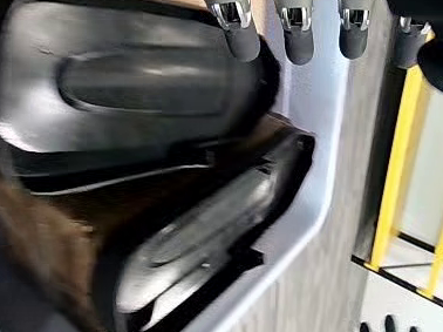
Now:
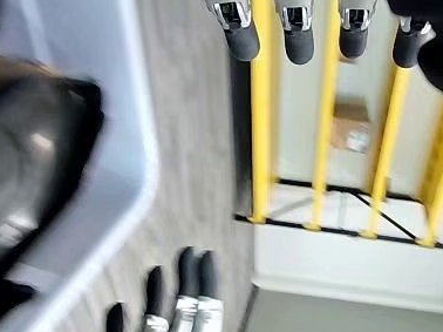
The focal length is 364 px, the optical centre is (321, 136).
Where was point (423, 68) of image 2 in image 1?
on the gripper
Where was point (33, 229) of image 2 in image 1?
[261, 222]
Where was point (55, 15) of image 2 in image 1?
[305, 93]
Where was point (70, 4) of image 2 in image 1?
[316, 88]
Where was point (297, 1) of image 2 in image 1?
on the gripper
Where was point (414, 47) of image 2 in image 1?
on the gripper
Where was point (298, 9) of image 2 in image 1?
on the gripper
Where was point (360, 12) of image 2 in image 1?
on the gripper
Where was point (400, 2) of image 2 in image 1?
on the gripper
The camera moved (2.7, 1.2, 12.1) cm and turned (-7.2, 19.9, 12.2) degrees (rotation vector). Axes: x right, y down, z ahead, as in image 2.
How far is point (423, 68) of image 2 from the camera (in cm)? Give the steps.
In image 1: it moves with the camera, so can't triangulate
Estimated depth ≈ 7.1 cm
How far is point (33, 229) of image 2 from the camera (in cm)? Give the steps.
In image 1: (261, 222)
Lens distortion: small
With the camera's turn undone = (261, 222) rotated by (7.2, -19.9, -12.2) degrees = (139, 208)
Parallax in x = 139 - 33 = 106 px
Pixels from centre = 139 - 321 = -182 px
Depth = (focal length * move right - pixels from centre * move ahead) / parallax = (364 * 2.7 - (-182) * 12.1) / 106 = (982.8 - (-2202.2)) / 106 = 3185 / 106 = 30.0 cm
